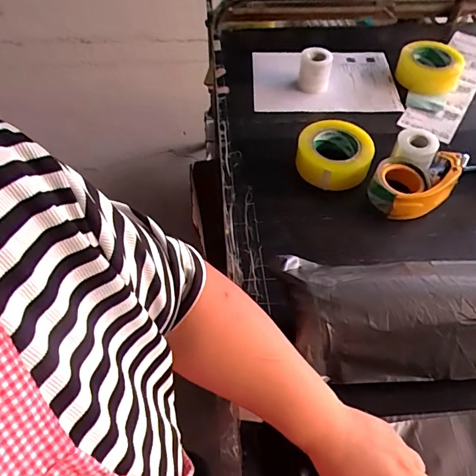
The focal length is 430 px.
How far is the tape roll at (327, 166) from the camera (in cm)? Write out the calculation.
Opposite edges: (295, 155), (374, 155)
Real size ≈ 13.6 cm
Size in pixels = 374 - 295 = 79 px
Depth = focal length * real size / size in pixels = 430 * 13.6 / 79 = 74.0 cm
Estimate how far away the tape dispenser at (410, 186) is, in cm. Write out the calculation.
Opposite edges: (367, 187), (461, 175)
Real size ≈ 15.4 cm
Size in pixels = sqrt((461 - 367)^2 + (187 - 175)^2) = 95 px
Depth = focal length * real size / size in pixels = 430 * 15.4 / 95 = 69.7 cm
